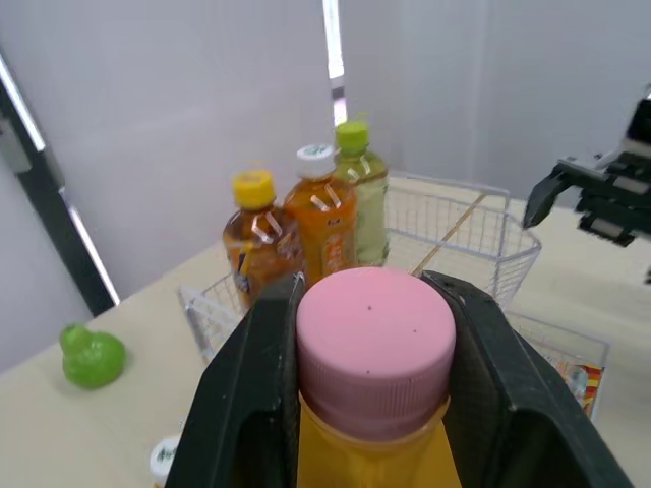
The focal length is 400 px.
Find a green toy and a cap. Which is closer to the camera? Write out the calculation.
Green toy: at (94, 355), depth: about 50.4 cm
Cap: at (376, 327), depth: about 7.4 cm
Comparison: 7.4 < 50.4
Answer: cap
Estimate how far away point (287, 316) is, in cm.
7.4
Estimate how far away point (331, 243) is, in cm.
34.5
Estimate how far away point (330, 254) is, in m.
0.351
